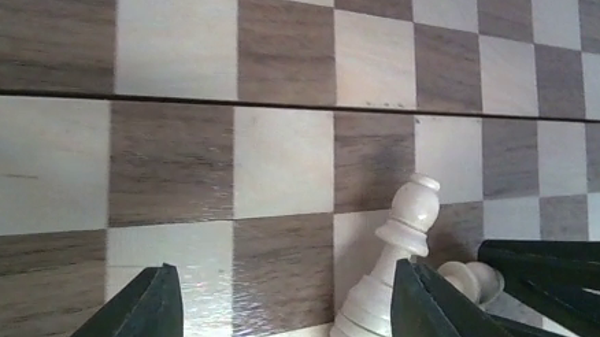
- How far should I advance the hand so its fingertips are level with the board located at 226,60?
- Roughly 5.7 centimeters.
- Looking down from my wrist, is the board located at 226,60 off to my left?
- Yes.
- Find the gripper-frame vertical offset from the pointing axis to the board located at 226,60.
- Up by 2.3 centimeters.
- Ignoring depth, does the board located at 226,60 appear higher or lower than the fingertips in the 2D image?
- Higher.
